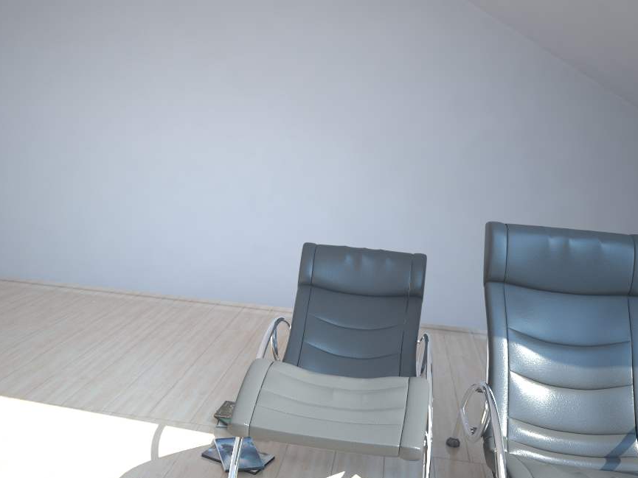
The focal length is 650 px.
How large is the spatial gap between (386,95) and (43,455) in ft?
12.1

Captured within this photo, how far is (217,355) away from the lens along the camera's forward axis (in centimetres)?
459

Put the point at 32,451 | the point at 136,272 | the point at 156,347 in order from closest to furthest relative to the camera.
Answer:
the point at 32,451
the point at 156,347
the point at 136,272

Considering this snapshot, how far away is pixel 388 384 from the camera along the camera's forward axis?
8.16 feet

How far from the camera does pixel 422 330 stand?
5.57 m

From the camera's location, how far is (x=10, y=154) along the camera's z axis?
5.87 meters

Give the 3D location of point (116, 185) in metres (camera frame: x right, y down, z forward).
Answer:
(-1.81, -0.48, 5.79)

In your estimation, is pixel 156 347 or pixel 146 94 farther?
pixel 146 94

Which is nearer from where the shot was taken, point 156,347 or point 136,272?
point 156,347

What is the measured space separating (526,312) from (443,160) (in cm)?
258

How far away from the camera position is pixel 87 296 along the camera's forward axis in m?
5.77

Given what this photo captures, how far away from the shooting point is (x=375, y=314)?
3.63m

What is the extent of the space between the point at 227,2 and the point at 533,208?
3.03 m

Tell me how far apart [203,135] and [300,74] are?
38.6 inches

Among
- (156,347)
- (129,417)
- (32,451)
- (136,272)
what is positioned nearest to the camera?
(32,451)

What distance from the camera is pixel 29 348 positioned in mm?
4423

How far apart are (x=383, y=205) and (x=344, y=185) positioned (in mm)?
370

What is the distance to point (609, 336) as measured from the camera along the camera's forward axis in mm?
2948

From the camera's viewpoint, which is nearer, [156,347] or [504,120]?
[156,347]

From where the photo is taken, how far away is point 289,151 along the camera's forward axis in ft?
18.2

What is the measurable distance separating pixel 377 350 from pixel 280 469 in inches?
30.6

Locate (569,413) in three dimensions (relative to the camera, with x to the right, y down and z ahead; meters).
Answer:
(1.07, 0.75, 2.82)

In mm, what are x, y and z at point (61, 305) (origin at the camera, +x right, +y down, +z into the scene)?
(-2170, 559, 5456)
